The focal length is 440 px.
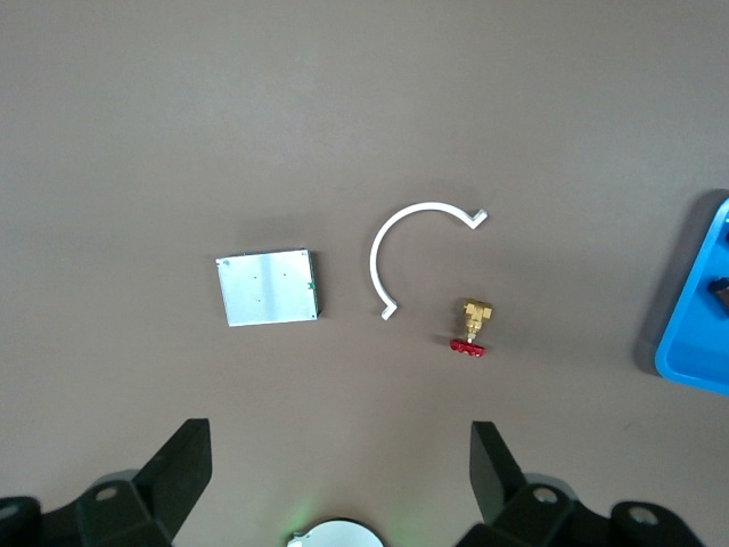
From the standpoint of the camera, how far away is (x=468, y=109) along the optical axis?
22.45 inches

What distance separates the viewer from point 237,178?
61.5 cm

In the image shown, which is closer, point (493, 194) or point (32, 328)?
point (493, 194)

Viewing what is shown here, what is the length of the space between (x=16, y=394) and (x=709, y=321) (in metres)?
1.063

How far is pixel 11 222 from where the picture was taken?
65.5 cm

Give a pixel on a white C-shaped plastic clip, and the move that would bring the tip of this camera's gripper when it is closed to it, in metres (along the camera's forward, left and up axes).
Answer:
(376, 243), offset (0.435, -0.022, 0.110)

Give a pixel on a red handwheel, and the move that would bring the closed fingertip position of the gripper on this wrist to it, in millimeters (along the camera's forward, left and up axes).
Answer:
(468,348), offset (441, -148, -33)

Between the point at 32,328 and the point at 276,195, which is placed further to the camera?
the point at 32,328

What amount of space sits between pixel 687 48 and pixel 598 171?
17.0 centimetres

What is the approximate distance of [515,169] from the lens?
1.907 feet

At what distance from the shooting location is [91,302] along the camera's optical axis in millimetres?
675

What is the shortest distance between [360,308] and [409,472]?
280 millimetres

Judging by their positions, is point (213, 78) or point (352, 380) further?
point (352, 380)

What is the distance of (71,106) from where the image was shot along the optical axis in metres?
0.610

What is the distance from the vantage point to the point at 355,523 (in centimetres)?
71.6

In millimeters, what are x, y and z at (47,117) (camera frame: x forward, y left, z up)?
(616, 452, 226)

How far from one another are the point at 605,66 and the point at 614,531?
602mm

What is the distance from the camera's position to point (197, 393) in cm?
69.5

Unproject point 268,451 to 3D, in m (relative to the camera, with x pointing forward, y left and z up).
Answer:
(0.708, 0.161, -0.279)

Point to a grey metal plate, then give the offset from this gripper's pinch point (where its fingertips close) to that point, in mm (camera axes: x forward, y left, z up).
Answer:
[269,287], offset (444, 125, 49)
